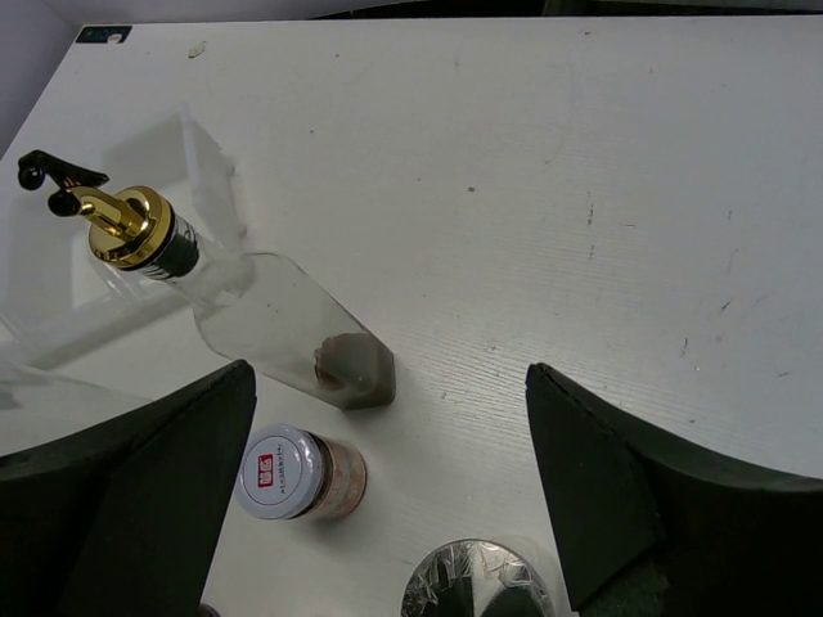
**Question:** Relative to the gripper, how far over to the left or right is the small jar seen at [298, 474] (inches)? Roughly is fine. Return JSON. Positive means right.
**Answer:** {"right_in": -3}

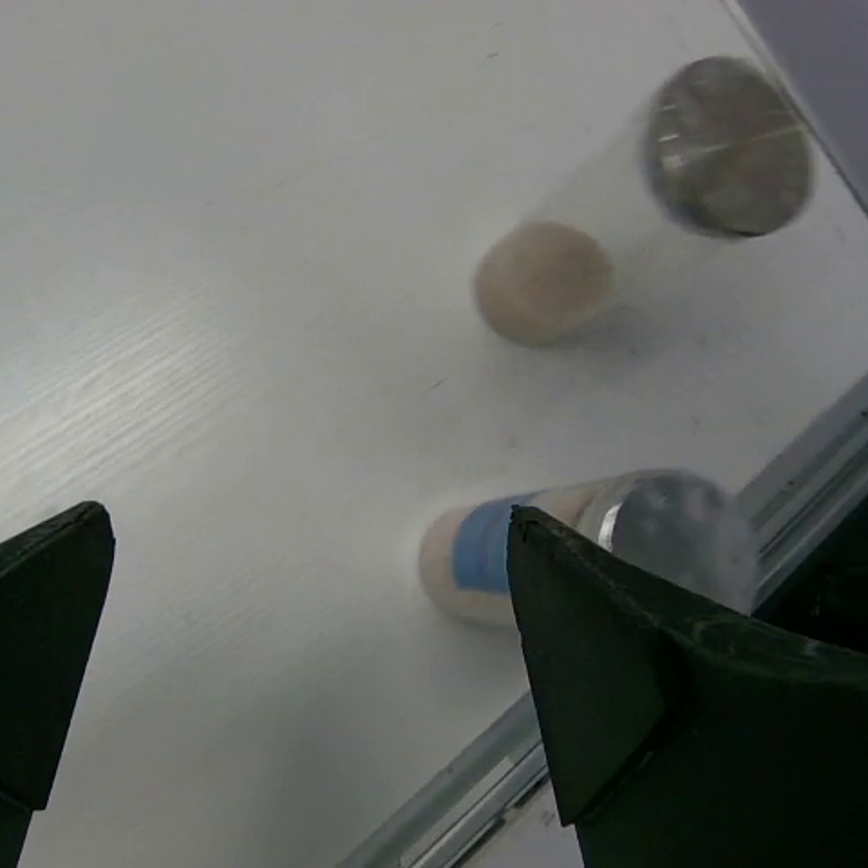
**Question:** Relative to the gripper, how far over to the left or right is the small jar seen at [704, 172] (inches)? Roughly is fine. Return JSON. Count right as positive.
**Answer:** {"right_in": 5}

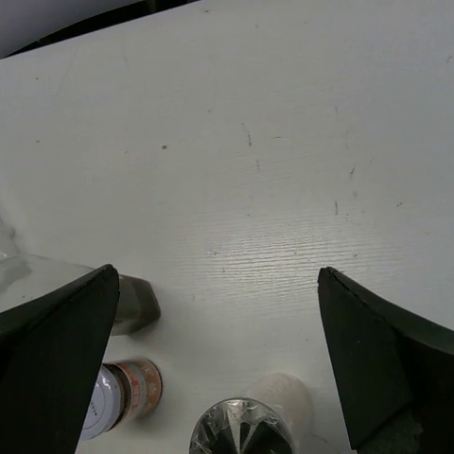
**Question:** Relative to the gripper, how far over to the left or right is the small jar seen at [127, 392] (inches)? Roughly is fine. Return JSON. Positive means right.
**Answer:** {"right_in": -4}

